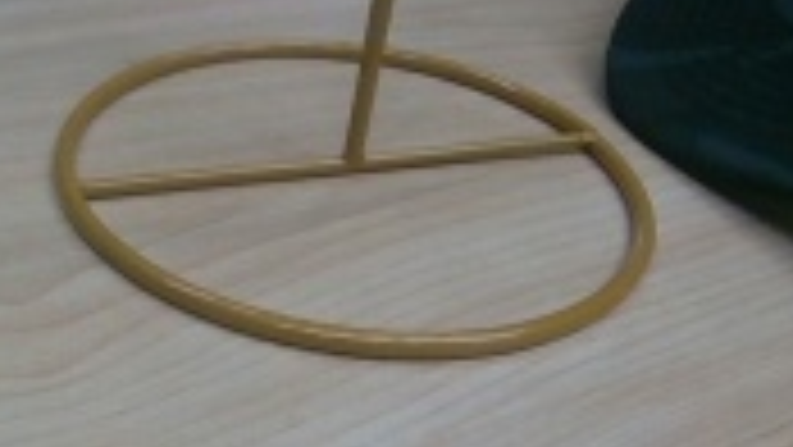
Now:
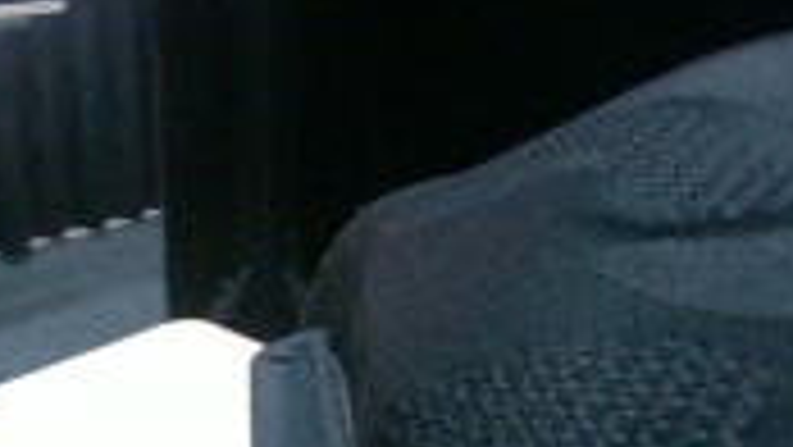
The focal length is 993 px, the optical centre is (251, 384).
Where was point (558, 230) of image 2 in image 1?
moved
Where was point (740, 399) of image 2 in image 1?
moved
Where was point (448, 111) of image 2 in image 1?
out of view
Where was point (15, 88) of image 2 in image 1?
out of view
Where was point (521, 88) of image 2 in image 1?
out of view
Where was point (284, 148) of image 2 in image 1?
out of view
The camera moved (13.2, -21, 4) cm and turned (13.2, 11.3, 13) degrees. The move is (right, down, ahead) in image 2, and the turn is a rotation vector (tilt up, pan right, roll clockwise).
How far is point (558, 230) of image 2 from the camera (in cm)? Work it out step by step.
In image 1: it moved, so can't triangulate
Estimated depth ≈ 9.2 cm
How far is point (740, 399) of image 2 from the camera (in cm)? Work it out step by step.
In image 1: it moved, so can't triangulate
Estimated depth ≈ 7.4 cm
